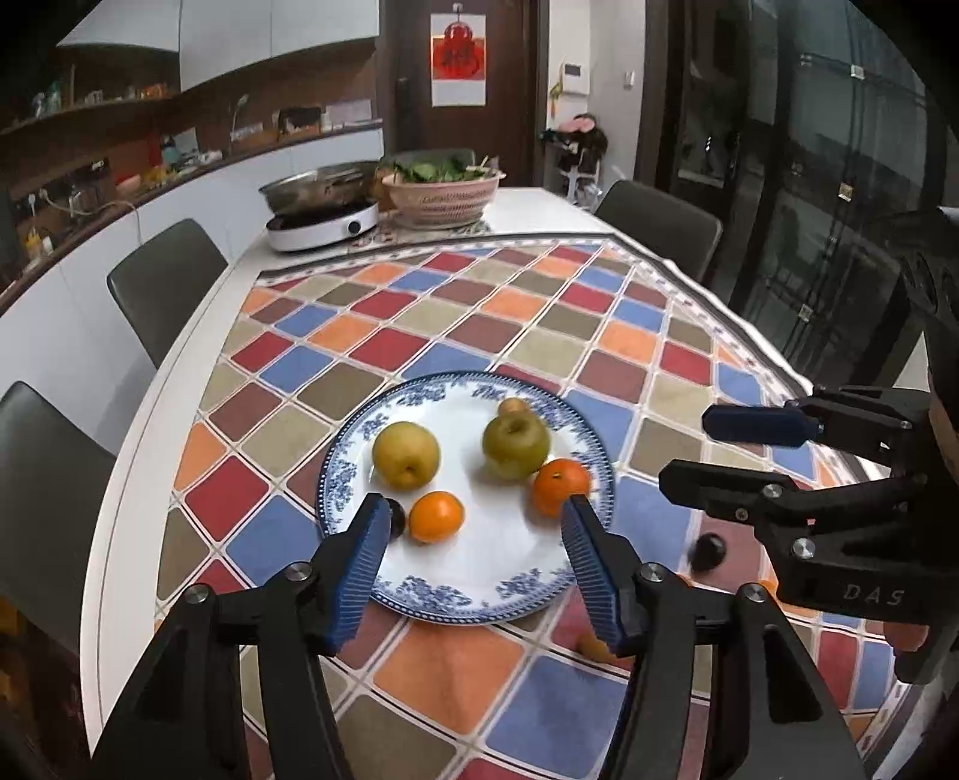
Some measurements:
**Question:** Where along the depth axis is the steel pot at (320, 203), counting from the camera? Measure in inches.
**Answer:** 22.7 inches

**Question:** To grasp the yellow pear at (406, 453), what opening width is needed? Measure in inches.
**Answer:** 1.9 inches

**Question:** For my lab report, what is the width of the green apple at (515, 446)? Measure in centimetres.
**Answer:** 4.6 centimetres

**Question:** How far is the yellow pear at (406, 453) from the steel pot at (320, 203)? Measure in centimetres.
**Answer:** 59.0 centimetres

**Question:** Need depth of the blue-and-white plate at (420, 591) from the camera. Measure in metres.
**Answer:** 0.201 metres

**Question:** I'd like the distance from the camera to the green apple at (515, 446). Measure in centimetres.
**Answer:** 24.3 centimetres

